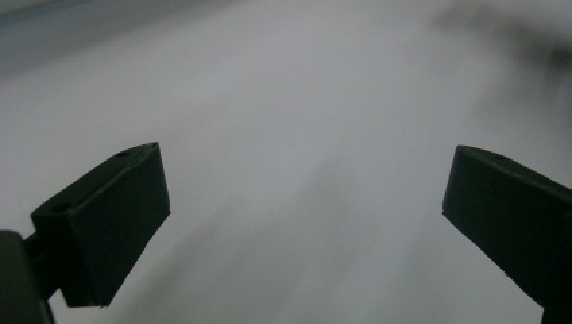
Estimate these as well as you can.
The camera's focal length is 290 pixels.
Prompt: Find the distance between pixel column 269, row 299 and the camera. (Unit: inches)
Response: 4.5 inches

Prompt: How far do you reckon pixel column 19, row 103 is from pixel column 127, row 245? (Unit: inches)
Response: 4.9 inches

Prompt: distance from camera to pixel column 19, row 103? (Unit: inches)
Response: 5.5 inches

